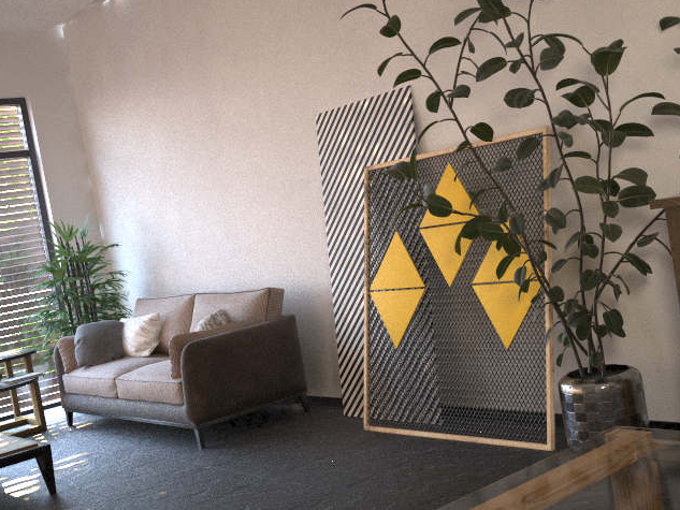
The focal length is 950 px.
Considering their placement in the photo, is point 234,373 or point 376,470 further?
point 234,373

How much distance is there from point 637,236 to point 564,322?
546mm

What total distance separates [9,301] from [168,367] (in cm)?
302

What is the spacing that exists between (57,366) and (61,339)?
0.23 meters

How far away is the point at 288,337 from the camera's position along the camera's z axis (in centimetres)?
656

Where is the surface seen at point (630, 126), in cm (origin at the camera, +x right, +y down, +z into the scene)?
(126, -56, 407)

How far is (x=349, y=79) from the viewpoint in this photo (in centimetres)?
608

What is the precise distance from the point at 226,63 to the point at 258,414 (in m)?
2.61

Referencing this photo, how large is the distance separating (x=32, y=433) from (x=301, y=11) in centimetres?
407

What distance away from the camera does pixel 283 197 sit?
687cm

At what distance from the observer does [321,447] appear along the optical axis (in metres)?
5.61

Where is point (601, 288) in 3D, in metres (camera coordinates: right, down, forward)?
(1.21, 0.15, 4.34)

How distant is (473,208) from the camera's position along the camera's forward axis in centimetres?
520

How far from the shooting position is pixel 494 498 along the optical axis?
1.89 metres

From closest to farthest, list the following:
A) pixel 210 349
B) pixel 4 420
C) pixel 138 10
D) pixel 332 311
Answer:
1. pixel 210 349
2. pixel 332 311
3. pixel 138 10
4. pixel 4 420

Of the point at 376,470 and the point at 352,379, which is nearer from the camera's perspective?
the point at 376,470

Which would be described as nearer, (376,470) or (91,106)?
(376,470)

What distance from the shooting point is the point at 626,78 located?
4470mm

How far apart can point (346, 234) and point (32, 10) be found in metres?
3.69

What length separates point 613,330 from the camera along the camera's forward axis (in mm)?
4165

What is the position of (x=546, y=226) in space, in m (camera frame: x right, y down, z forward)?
(1.04, -0.15, 4.76)

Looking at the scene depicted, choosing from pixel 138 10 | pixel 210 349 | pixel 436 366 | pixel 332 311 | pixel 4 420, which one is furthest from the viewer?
pixel 4 420

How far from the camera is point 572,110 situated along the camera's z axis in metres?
4.75
